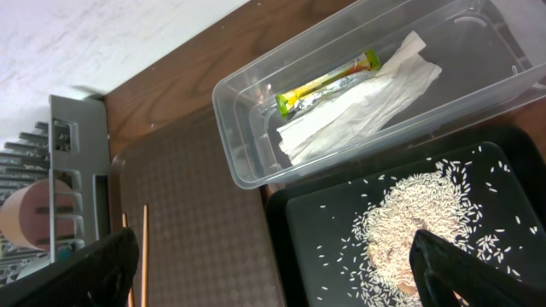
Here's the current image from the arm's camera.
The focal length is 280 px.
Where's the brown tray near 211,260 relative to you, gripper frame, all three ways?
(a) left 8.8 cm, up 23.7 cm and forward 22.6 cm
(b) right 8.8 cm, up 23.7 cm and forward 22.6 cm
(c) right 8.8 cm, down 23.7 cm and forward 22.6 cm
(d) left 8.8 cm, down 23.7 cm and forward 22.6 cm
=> d
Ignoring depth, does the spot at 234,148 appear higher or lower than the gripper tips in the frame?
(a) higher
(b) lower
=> a
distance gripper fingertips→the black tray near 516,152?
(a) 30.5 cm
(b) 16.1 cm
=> a
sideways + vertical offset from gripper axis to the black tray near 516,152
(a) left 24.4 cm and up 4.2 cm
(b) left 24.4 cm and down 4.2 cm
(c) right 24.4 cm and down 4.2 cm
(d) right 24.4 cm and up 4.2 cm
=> c
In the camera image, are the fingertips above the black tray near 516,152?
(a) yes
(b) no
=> b
